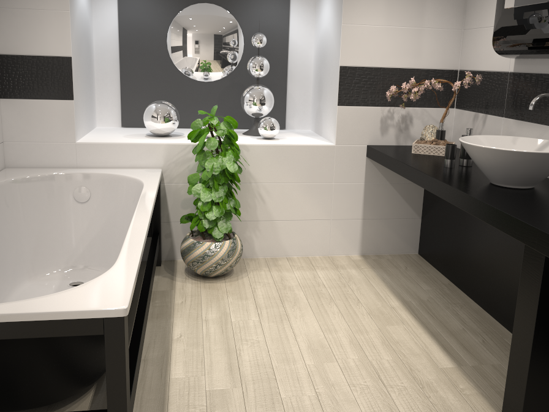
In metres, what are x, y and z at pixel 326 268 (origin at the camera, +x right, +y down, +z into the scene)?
(0.37, 0.44, 3.86)

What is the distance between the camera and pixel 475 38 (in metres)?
3.65

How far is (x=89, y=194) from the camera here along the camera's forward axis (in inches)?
140

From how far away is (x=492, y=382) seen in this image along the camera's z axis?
2.55 m

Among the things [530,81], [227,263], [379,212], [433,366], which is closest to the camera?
[433,366]

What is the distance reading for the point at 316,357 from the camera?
8.90 ft

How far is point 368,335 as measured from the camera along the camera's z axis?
9.68 feet

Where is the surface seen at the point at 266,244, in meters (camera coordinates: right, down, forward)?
(-0.06, 0.28, 4.01)

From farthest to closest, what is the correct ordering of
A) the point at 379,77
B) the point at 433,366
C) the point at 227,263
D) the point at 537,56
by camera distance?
the point at 379,77
the point at 227,263
the point at 537,56
the point at 433,366

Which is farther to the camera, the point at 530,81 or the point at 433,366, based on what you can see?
the point at 530,81

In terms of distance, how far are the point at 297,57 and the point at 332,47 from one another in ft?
2.10

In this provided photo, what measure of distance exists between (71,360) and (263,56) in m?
3.08

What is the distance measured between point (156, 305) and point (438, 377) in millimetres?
1616

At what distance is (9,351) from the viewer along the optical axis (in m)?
1.83

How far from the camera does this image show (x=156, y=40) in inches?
169

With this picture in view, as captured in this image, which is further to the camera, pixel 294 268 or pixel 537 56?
pixel 294 268

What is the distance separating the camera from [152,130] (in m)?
3.93

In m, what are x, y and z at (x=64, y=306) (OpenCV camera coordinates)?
(-0.63, 0.30, 1.66)

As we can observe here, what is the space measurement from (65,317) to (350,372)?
144 centimetres

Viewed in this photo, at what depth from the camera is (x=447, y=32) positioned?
380 cm

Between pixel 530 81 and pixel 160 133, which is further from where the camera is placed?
pixel 160 133

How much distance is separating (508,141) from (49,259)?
287 centimetres

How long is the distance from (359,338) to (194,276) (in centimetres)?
126
